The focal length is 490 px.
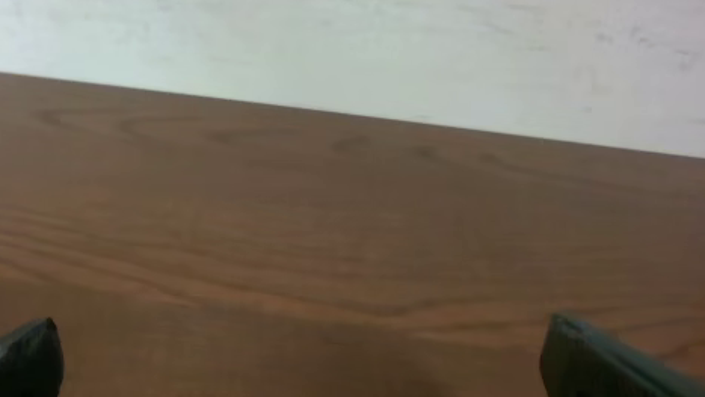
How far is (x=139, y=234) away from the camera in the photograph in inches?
14.44

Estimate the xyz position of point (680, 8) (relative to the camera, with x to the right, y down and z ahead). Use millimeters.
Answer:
(344, -202, 547)

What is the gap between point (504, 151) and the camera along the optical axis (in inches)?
23.07

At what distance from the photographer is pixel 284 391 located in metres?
0.279

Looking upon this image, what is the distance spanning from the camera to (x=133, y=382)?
26.5 cm

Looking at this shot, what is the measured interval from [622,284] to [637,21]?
309 millimetres

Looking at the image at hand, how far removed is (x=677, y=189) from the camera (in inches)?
22.45

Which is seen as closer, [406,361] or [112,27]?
[406,361]

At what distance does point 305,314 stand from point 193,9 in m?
0.389

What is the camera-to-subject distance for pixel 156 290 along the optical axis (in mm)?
323

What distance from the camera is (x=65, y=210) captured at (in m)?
0.376

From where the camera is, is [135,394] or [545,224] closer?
[135,394]

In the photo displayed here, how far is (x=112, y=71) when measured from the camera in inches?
22.60

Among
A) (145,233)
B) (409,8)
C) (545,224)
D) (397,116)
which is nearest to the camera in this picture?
(145,233)

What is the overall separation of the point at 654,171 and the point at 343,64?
0.378 meters

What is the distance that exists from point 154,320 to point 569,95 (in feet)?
1.704

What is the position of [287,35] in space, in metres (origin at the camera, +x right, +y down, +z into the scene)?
(-0.076, -0.188, 0.552)

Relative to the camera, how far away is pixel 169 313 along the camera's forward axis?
310 mm

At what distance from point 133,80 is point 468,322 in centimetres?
48.0

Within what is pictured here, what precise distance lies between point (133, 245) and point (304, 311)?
14.1 cm

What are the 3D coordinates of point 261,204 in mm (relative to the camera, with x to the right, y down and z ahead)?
(-80, 5, 425)

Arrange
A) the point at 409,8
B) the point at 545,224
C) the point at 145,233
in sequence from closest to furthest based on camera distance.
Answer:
1. the point at 145,233
2. the point at 545,224
3. the point at 409,8

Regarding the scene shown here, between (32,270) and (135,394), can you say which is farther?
(32,270)
